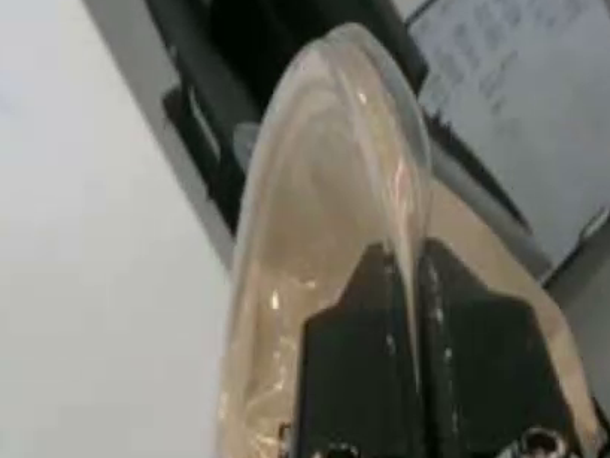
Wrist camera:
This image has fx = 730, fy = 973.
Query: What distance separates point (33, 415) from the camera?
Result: Around 64.8 centimetres
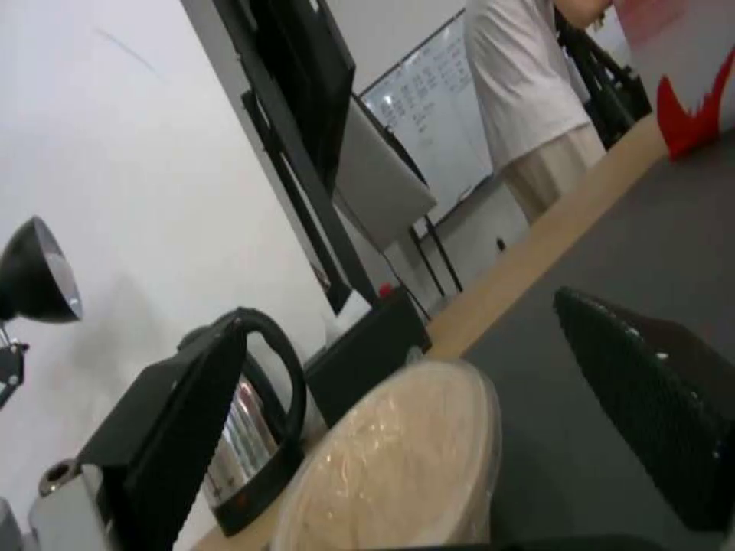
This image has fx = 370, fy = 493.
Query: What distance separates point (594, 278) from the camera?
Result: Around 42.7 centimetres
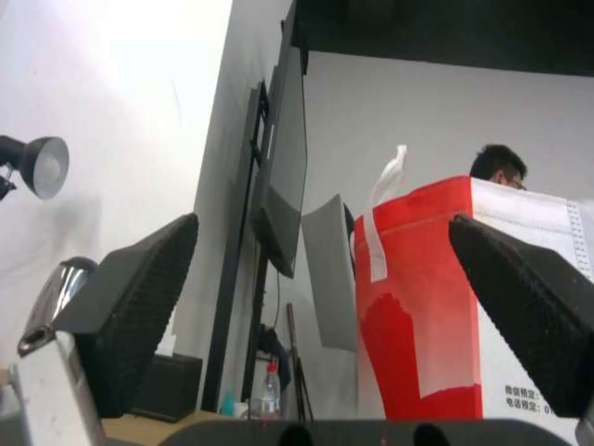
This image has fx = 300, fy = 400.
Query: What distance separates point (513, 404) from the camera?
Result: Around 23.2 centimetres
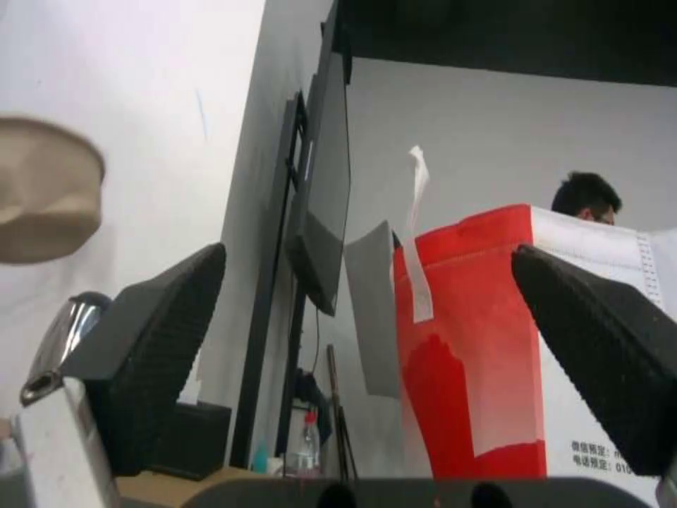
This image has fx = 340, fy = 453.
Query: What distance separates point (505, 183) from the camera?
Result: Around 268.0 centimetres
